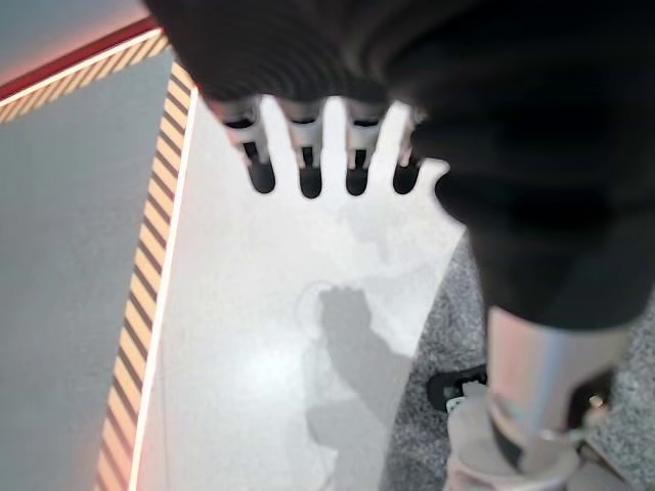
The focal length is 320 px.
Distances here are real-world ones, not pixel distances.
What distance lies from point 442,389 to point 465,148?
534 mm

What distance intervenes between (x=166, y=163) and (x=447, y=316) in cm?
81.1

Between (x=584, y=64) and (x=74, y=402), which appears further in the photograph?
(x=74, y=402)

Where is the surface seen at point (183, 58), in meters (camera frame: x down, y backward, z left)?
(-0.042, -0.067, 0.031)

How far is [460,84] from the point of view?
0.074m

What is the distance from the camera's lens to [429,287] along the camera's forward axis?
61.3 cm

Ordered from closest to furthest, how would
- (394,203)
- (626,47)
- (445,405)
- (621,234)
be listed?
(626,47), (621,234), (445,405), (394,203)

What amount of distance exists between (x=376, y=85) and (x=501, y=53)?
1.08 inches

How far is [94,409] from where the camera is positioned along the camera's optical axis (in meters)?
0.762

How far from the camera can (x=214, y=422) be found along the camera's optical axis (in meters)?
0.683

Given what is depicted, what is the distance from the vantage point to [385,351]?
61.3 centimetres

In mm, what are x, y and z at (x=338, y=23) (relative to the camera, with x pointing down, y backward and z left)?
(-50, -67, -1)

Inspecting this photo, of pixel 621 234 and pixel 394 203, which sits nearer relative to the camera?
pixel 621 234

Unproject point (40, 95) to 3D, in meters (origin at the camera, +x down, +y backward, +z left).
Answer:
(-0.565, -1.067, 0.977)

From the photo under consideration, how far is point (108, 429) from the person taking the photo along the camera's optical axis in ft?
2.465

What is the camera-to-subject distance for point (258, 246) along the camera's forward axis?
745 millimetres

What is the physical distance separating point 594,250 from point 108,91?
4.211 ft

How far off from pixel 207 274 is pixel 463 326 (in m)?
0.576

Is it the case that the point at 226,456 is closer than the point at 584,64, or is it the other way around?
the point at 584,64

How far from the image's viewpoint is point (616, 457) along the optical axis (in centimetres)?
47.7

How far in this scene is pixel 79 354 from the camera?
0.807 meters

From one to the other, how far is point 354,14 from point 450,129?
3.6cm

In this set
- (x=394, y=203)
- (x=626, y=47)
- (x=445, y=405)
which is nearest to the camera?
(x=626, y=47)
